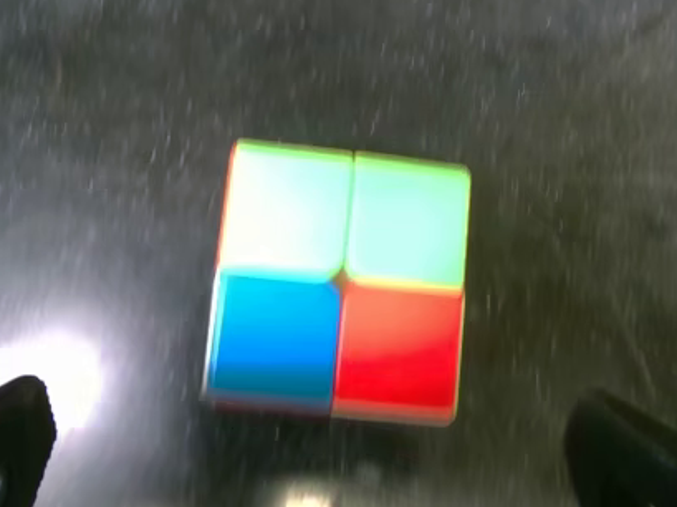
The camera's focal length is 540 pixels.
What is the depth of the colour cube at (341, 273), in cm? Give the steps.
Actual span ≈ 5.3 cm
Edges: (328, 413), (354, 153)
Span in pixels = √((354 − 328)² + (413 − 153)²) = 261 px
Depth = focal length × actual span ÷ span in pixels = 540 × 5.3 ÷ 261 = 11.0 cm
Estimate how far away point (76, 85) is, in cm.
16.1
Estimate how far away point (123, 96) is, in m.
0.162
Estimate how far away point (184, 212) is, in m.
0.159
